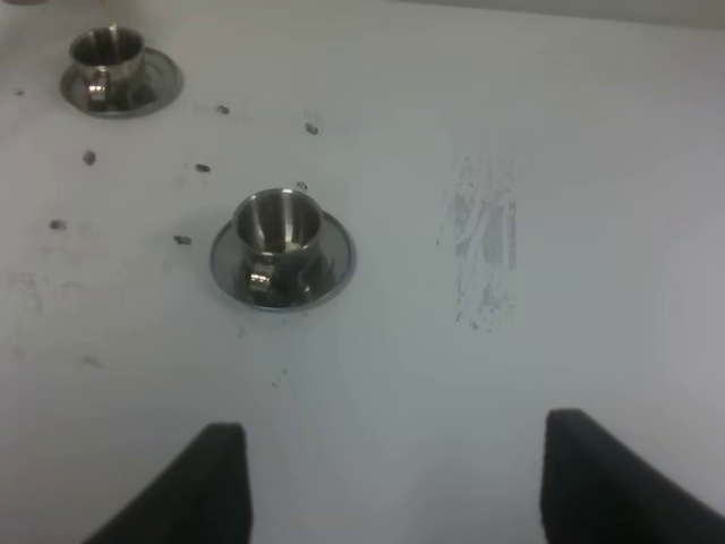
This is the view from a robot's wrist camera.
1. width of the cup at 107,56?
0.055 metres
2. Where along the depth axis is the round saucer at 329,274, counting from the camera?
0.450 metres
